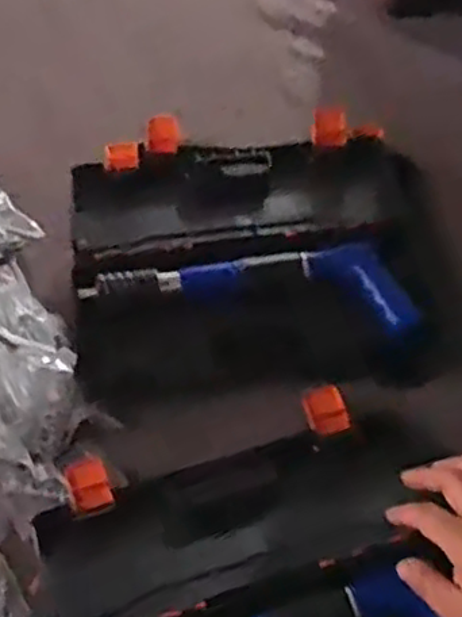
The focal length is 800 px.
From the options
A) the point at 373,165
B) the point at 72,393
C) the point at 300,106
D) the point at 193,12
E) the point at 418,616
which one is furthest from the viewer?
the point at 193,12

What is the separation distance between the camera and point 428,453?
75.2 cm

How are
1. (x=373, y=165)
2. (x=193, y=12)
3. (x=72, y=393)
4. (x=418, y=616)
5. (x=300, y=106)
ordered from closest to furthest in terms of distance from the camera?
(x=418, y=616)
(x=72, y=393)
(x=373, y=165)
(x=300, y=106)
(x=193, y=12)

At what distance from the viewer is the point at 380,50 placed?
102.0 centimetres

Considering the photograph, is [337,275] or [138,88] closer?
[337,275]

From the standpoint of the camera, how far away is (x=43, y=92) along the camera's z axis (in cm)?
108.2

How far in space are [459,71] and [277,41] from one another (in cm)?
23.9

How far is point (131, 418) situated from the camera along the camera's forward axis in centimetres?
75.7

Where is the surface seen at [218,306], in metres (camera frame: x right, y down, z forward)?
(-0.013, -0.001, 0.772)

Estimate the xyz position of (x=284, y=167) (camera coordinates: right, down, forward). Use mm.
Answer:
(59, -158, 919)

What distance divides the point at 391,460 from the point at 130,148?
1.485 ft

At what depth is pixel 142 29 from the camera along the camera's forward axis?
1.140 meters

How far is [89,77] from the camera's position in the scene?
109.9cm

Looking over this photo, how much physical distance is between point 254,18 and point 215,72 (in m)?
0.101

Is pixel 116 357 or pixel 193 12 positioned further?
pixel 193 12

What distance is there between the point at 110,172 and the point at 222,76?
0.274 meters

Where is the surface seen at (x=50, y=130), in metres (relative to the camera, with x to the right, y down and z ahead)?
(-0.236, -0.231, 1.049)

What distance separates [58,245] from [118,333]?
170 mm

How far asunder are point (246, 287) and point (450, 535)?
1.082ft

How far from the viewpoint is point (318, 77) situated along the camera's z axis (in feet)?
3.326

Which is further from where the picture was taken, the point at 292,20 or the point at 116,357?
the point at 292,20

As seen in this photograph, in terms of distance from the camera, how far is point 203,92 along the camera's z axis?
3.476 ft

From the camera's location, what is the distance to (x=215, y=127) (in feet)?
3.382
